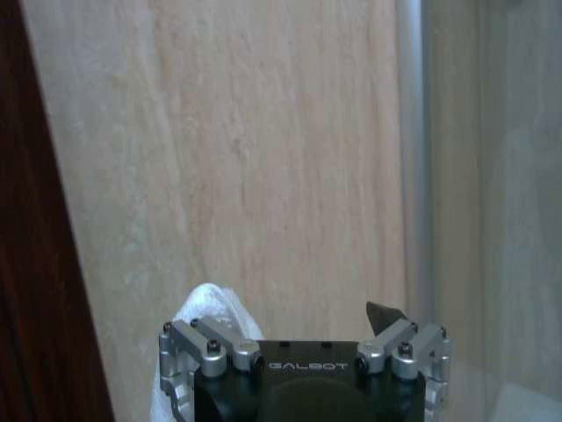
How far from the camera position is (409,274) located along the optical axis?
1.730 ft

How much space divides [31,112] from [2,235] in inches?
2.25

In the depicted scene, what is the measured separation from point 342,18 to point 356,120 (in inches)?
4.05

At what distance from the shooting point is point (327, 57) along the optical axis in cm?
36.8

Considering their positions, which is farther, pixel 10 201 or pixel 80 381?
pixel 80 381

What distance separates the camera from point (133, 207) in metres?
0.228

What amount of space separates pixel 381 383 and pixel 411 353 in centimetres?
1.8

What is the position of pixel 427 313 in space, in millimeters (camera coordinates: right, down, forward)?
(262, 138, 529)

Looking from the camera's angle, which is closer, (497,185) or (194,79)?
(194,79)

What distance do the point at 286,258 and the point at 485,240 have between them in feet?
1.119

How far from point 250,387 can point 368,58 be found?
0.413 meters

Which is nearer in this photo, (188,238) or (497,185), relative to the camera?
(188,238)

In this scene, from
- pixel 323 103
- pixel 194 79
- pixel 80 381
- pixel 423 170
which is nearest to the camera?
pixel 80 381

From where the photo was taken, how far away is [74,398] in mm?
195

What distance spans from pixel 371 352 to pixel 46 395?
0.208 m

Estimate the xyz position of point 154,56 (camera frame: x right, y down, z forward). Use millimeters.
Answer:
(-107, -96, 233)

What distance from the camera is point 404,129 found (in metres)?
0.494

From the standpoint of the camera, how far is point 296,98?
1.106 feet

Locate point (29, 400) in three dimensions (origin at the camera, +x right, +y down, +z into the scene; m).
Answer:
(-0.164, 0.089, 0.182)

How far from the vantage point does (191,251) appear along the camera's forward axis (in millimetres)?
263

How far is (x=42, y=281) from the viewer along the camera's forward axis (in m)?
0.180

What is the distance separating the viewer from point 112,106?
0.215m

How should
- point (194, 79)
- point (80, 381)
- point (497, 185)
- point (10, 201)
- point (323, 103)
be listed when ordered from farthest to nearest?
point (497, 185) → point (323, 103) → point (194, 79) → point (80, 381) → point (10, 201)
